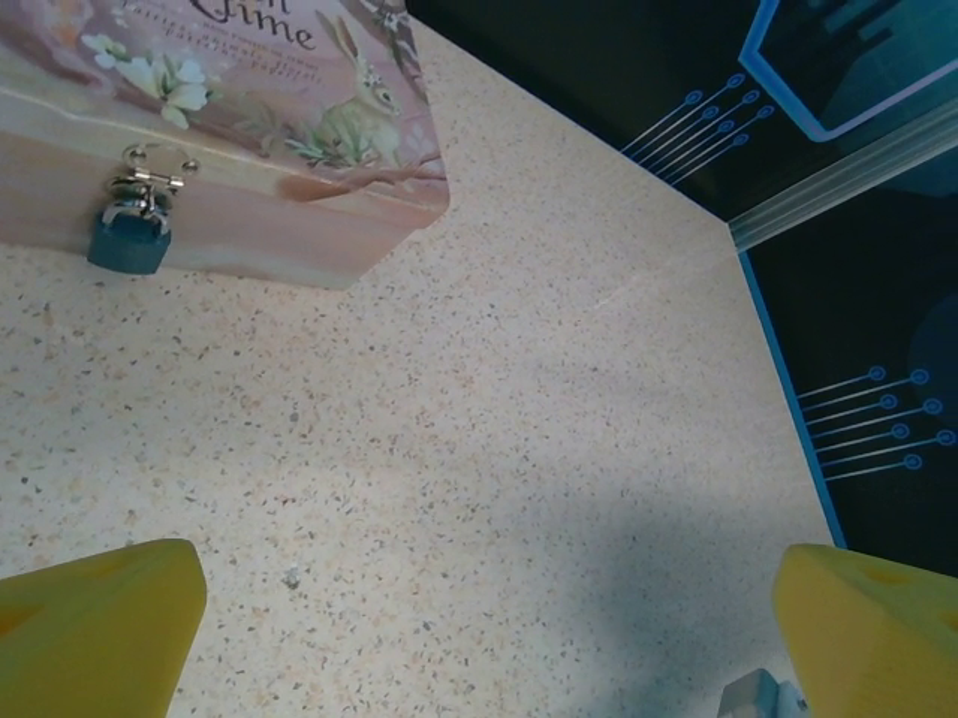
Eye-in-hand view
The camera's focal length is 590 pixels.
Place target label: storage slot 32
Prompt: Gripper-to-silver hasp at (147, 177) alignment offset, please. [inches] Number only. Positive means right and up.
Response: (-4.6, +1.5)

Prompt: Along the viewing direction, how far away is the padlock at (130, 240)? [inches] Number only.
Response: 8.4

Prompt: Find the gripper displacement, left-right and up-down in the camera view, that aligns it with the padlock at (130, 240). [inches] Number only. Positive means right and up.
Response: (-5.2, +0.6)

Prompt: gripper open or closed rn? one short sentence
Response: The gripper is open.

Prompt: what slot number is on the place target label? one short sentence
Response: The place target is slot 32.

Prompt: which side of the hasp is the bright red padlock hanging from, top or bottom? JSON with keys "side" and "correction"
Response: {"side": "bottom", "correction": "the padlock is dark blue-teal, not bright red"}

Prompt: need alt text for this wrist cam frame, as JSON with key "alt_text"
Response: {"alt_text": "Pink decorated box with a floral lid on a speckled surface, next to dark panels with blue circuit-style graphics"}

